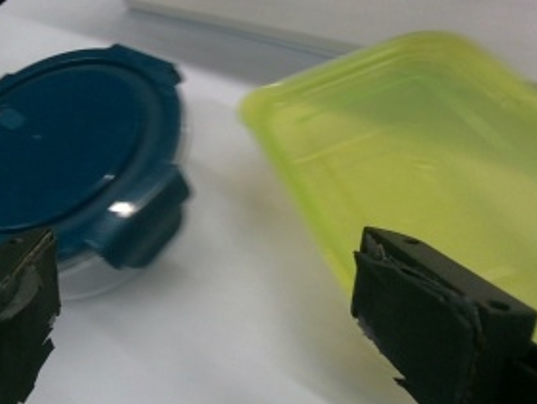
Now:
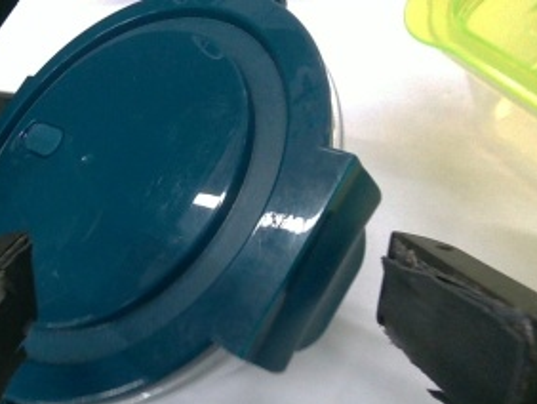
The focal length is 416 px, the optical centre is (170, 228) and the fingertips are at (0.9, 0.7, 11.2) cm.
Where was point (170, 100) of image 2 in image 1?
[100, 115]
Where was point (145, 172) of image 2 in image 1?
[73, 152]
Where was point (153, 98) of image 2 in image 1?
[90, 111]
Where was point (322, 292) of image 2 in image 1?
[147, 231]
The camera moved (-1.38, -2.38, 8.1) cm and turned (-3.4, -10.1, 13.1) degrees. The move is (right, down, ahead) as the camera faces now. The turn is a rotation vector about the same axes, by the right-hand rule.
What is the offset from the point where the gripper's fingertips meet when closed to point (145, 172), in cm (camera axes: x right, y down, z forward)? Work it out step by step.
Match in image 1: (73, 152)
Lens distortion: small
Without the rotation = (73, 152) rotated by (3.4, 10.1, -13.1) degrees = (130, 144)
Parallax in y = 144 - 172 = -28 px
Pixels from centre = 144 - 228 = -84 px
Depth = (focal length * move down - pixels from centre * move ahead) / parallax = (416 * (-2.38) - (-84) * 8.1) / (-28) = (-990.08 - (-680.4)) / (-28) = -309.68 / (-28) = 11.1 cm
Right of the camera = (x - centre x) * depth / focal length = (145 - 170) * 11.1 / 416 = -0.7 cm
Down from the camera = (y - centre y) * depth / focal length = (172 - 228) * 11.1 / 416 = -1.5 cm
Offset = (right, down, depth) - fingertips = (-0.7, -1.5, 11.1) - (0.9, 0.7, 11.2) = (-1.6, -2.2, -0.1) cm
Between the fingers? no
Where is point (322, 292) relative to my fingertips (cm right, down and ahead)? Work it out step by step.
Match in image 1: (147, 231)
Lens distortion: small
Without the rotation = (147, 231) rotated by (3.4, 10.1, -13.1) degrees = (218, 203)
Parallax in x = 218 - 322 = -104 px
Pixels from centre = 218 - 170 = 48 px
Depth = (focal length * move right - pixels from centre * move ahead) / parallax = (416 * (-1.38) - 48 * 8.1) / (-104) = (-574.08 - 388.8) / (-104) = -962.88 / (-104) = 9.3 cm
Right of the camera = (x - centre x) * depth / focal length = (322 - 170) * 9.3 / 416 = 3.4 cm
Down from the camera = (y - centre y) * depth / focal length = (292 - 228) * 9.3 / 416 = 1.4 cm
Offset = (right, down, depth) - fingertips = (3.4, 1.4, 9.3) - (0.9, 0.7, 11.2) = (2.5, 0.7, -1.9) cm
Between the fingers? maybe
